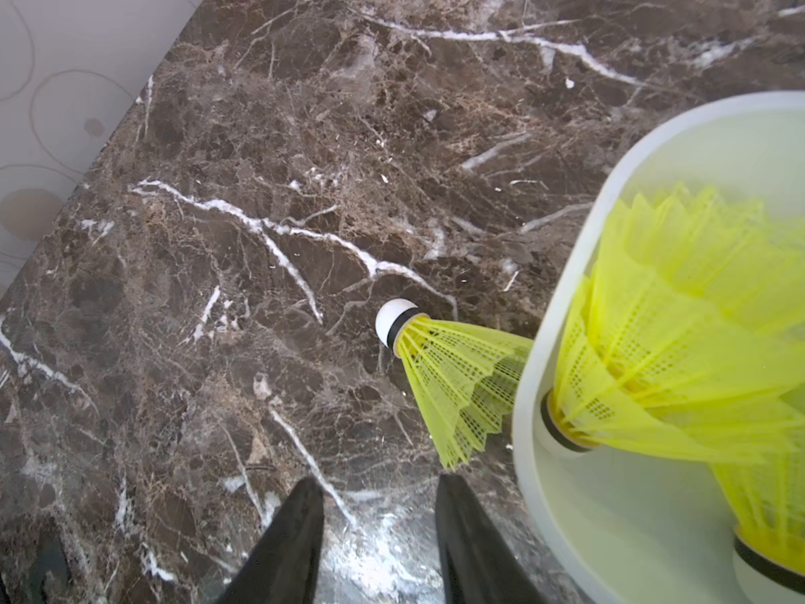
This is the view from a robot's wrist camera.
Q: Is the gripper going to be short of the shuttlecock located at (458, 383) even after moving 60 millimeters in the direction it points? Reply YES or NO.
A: NO.
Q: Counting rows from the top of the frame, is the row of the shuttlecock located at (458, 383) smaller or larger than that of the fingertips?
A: Smaller.
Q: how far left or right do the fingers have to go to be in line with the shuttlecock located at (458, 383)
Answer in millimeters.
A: 30 millimeters right.
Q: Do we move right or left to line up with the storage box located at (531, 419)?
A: Right.
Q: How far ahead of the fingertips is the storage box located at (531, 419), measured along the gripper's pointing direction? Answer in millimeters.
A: 21 millimeters.
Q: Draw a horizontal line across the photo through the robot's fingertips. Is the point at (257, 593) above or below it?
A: Below.
